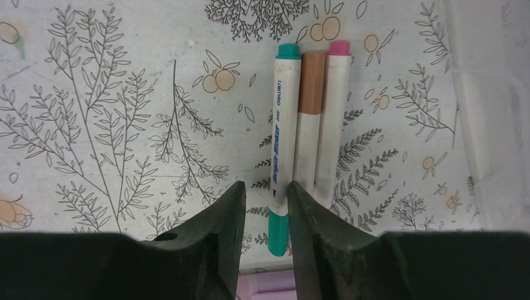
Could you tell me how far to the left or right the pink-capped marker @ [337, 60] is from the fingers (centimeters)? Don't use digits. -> four centimetres to the right
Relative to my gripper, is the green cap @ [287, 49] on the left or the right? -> right
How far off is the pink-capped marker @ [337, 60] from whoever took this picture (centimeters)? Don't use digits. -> thirteen centimetres
